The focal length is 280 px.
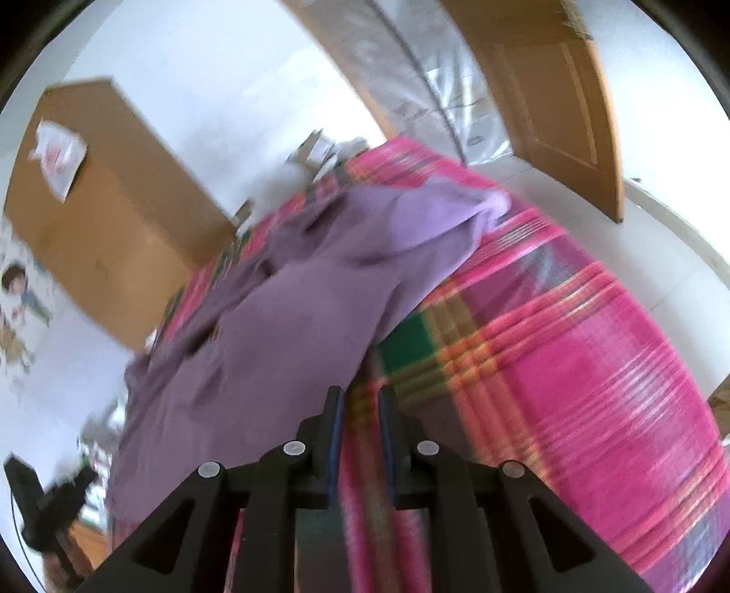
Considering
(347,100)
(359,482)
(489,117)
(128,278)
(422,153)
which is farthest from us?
(489,117)

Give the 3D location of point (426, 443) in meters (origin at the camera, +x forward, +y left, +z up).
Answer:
(0.077, -0.019, -0.037)

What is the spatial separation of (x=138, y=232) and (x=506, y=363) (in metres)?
1.27

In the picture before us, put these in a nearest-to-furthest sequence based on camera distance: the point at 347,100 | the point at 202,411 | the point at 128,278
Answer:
the point at 202,411, the point at 128,278, the point at 347,100

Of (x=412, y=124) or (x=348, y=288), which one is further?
(x=412, y=124)

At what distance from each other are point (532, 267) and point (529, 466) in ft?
0.39

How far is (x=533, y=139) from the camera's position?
3.762 feet

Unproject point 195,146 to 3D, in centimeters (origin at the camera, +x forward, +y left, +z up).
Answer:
(109.9, 90.3, 94.2)

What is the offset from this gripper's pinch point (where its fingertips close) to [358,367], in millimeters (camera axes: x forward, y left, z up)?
(52, 3, 5)

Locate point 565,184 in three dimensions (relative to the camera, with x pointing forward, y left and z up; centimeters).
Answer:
(110.7, -111.9, 74.8)

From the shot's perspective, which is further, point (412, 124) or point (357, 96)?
point (412, 124)

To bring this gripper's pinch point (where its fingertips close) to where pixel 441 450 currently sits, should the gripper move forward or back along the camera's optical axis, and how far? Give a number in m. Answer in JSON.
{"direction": "back", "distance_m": 0.056}

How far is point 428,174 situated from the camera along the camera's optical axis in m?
0.31

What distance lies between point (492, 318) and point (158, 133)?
1785mm

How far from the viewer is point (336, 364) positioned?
0.18 m

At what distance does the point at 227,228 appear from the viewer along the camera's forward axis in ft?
4.49

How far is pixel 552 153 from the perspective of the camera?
3.467 ft

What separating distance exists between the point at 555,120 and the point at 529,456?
1522mm

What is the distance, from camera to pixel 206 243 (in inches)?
45.13

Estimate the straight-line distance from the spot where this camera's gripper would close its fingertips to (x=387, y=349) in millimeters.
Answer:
54

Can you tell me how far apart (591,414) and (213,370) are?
323 mm

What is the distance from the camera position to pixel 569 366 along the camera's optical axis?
107 millimetres

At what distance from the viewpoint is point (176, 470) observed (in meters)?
0.22

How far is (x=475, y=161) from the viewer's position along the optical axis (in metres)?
1.62

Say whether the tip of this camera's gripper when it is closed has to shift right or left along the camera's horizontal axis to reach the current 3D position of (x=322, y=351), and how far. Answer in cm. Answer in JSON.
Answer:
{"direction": "left", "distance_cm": 2.7}

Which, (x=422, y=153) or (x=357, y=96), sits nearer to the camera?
(x=422, y=153)

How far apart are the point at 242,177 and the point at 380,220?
1.44 metres
